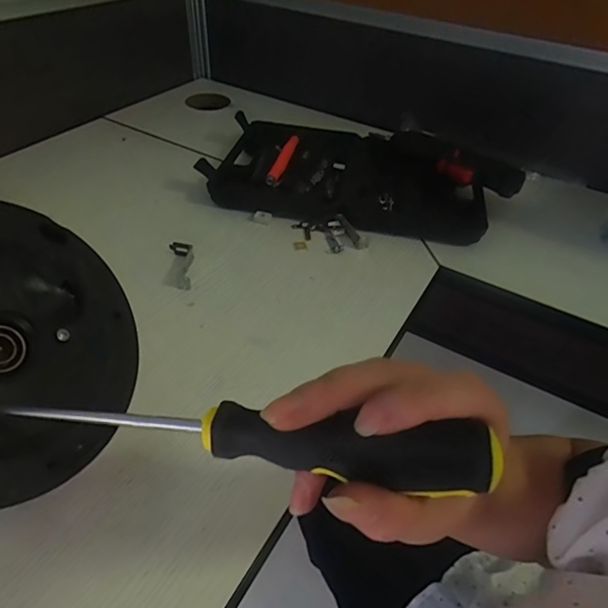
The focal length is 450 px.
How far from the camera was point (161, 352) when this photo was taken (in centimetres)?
40.1

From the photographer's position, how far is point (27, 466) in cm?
22.5

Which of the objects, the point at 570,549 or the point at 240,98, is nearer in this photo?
the point at 570,549

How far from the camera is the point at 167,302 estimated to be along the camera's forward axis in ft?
1.463

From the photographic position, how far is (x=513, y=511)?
0.271 metres

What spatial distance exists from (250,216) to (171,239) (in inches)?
3.91

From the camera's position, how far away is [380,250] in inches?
20.44

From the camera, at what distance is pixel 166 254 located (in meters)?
0.498

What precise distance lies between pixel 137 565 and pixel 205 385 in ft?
0.447

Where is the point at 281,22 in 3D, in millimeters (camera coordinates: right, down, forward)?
(-38, -487, 785)

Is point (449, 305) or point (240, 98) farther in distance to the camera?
point (240, 98)

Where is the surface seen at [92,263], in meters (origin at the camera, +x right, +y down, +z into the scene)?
(-0.129, -0.025, 0.277)

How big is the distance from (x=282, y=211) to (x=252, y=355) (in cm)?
22.7

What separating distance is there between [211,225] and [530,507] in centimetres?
41.8

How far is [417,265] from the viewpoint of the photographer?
0.509 metres

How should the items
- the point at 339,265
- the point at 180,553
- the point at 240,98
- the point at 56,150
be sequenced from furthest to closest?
the point at 240,98 → the point at 56,150 → the point at 339,265 → the point at 180,553

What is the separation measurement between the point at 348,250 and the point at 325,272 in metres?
0.048

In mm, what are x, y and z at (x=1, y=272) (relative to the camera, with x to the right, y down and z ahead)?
(-157, -16, 236)

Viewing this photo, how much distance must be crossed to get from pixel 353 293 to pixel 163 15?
2.288 ft

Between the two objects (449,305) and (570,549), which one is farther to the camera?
(449,305)

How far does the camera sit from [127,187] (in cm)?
61.4

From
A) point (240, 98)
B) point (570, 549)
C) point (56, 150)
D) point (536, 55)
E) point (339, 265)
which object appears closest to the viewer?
point (570, 549)

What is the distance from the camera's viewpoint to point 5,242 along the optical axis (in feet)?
0.781
